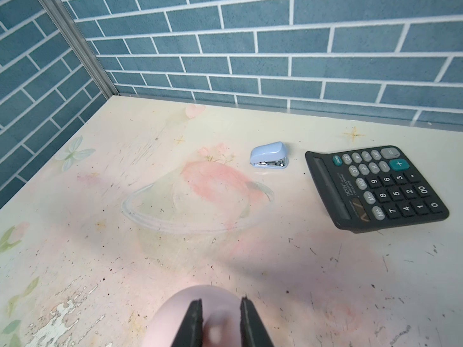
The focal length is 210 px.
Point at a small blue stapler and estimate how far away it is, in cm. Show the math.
Pixel: (269, 156)
Edge pixels: (250, 155), (286, 155)
Size in the image = 286 - 250 = 36 px
True size ~ 5.9 cm
Depth = focal length * true size / size in the image = 210 * 5.9 / 36 = 34.4 cm
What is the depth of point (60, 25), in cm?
54.1
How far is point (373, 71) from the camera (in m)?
0.347
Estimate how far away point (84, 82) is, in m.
0.623
